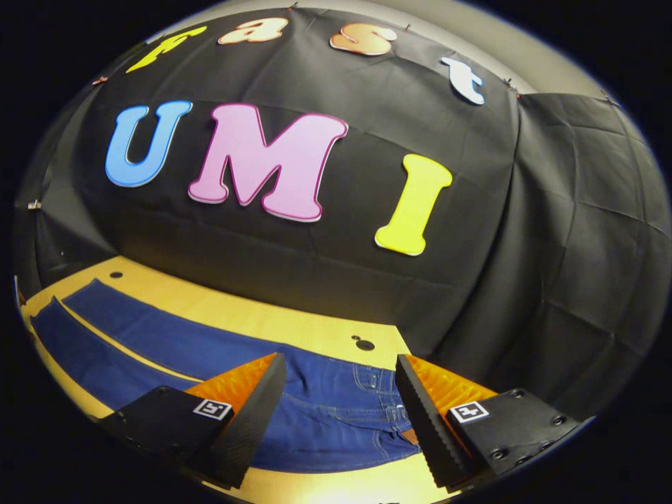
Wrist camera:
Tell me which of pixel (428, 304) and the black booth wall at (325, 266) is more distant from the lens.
Pixel (428, 304) is further.
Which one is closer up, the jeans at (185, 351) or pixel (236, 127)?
The jeans at (185, 351), it seems.
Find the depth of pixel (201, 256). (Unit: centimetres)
Estimated at 54.7 cm.
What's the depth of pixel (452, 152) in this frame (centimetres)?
It's 53.1 cm away.
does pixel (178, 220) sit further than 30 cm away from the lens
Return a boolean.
True
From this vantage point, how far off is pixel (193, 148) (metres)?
I'd estimate 0.443 m.
